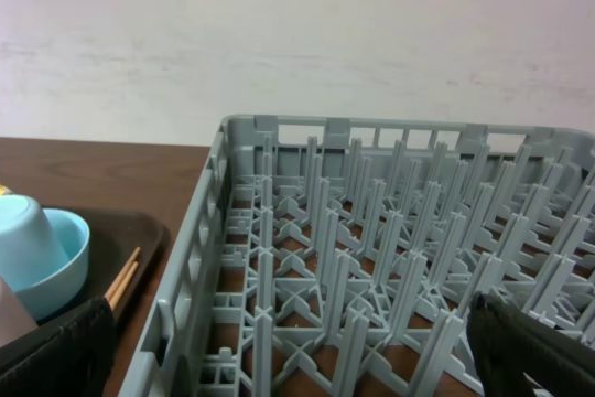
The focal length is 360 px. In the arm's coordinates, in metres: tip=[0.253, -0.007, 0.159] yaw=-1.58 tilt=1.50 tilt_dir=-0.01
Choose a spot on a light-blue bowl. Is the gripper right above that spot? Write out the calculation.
Light-blue bowl: pixel (55, 265)
Spot straight below the gripper: below the picture
Gap right in the picture ≈ -0.185 m
Gap up in the picture ≈ 0.159 m
Picture right, in the arm's axes = (cos(yaw), sin(yaw)) = (cos(-1.58), sin(-1.58)) = (-0.009, -1.000)
Picture up, in the arm's axes = (-sin(yaw), cos(yaw)) = (1.000, -0.009)
Move = gap right × picture right + gap up × picture up = -0.185 × (-0.009, -1.000) + 0.159 × (1.000, -0.009) = (0.161, 0.184) m
Target = tip + move = (0.253, -0.007) + (0.161, 0.184) = (0.414, 0.177) m
Length of the move = √(0.161² + 0.184²) = 0.244 m
Lined up (within 0.02 m)? 0.244 ≥ 0.02, so no
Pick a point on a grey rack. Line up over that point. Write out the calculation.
Grey rack: pixel (376, 275)
Spot straight below the gripper: below the picture
Gap right in the picture ≈ 0.086 m
Gap up in the picture ≈ 0.186 m
Picture right, in the arm's axes = (cos(yaw), sin(yaw)) = (cos(-1.58), sin(-1.58)) = (-0.009, -1.000)
Picture up, in the arm's axes = (-sin(yaw), cos(yaw)) = (1.000, -0.009)
Move = gap right × picture right + gap up × picture up = 0.086 × (-0.009, -1.000) + 0.186 × (1.000, -0.009) = (0.185, -0.088) m
Target = tip + move = (0.253, -0.007) + (0.185, -0.088) = (0.438, -0.095) m
Length of the move = √(0.185² + (-0.088)²) = 0.205 m
Lined up before the move (within 0.02 m)? 0.205 ≥ 0.02, so no
